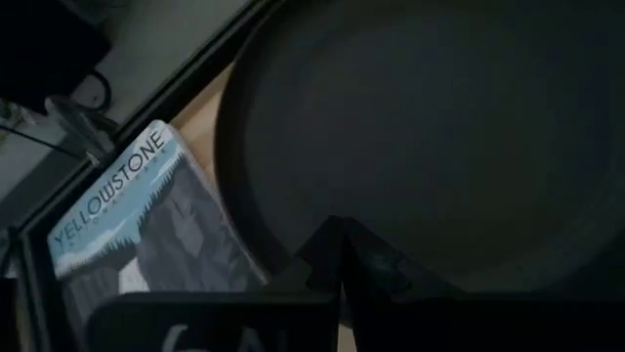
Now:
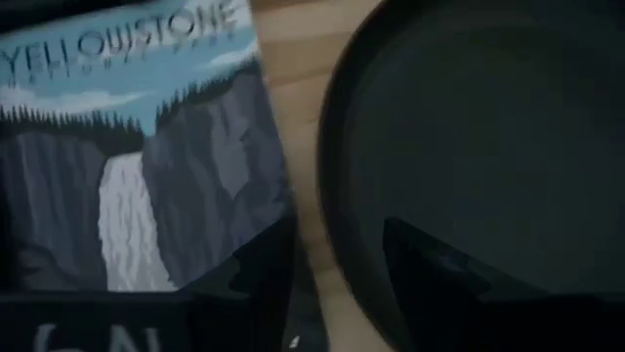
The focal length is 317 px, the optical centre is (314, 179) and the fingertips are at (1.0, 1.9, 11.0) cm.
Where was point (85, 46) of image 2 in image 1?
[92, 208]
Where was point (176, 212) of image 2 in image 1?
[164, 286]
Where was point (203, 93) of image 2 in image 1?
[160, 196]
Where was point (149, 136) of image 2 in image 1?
[138, 243]
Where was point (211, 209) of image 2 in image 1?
[186, 272]
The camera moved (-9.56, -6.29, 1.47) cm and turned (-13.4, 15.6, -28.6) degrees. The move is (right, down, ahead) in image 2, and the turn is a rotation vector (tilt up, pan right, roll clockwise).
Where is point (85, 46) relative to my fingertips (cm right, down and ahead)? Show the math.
Same point in image 1: (92, 208)
Lens distortion: small
Without the rotation = (92, 208) rotated by (13.4, -15.6, 28.6) degrees = (-47, -43)
Shift in x = -47 - 85 = -132 px
Pixels from centre = -47 - 314 = -361 px
Depth = (focal length * move right - pixels from centre * move ahead) / shift = (317 * (-9.56) - (-361) * 1.47) / (-132) = (-3030.52 - (-530.67)) / (-132) = -2499.85 / (-132) = 18.9 cm
Right of the camera ≈ -13.9 cm
Down from the camera ≈ -8.0 cm
Offset = (right, down, depth) - fingertips = (-13.9, -8.0, 18.9) - (1.0, 1.9, 11.0) = (-14.9, -9.9, 7.9) cm
Between the fingers? no
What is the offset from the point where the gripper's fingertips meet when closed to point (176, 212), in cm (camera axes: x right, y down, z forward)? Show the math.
Same point in image 1: (164, 286)
Lens distortion: small
Without the rotation = (164, 286) rotated by (13.4, -15.6, 28.6) degrees = (25, 102)
Shift in x = 25 - 176 = -151 px
Pixels from centre = 25 - 314 = -289 px
Depth = (focal length * move right - pixels from centre * move ahead) / shift = (317 * (-9.56) - (-289) * 1.47) / (-151) = (-3030.52 - (-424.83)) / (-151) = -2605.69 / (-151) = 17.3 cm
Right of the camera = (x - centre x) * depth / focal length = (176 - 314) * 17.3 / 317 = -7.5 cm
Down from the camera = (y - centre y) * depth / focal length = (212 - 179) * 17.3 / 317 = 1.8 cm
Offset = (right, down, depth) - fingertips = (-7.5, 1.8, 17.3) - (1.0, 1.9, 11.0) = (-8.5, -0.1, 6.3) cm
Between the fingers? no
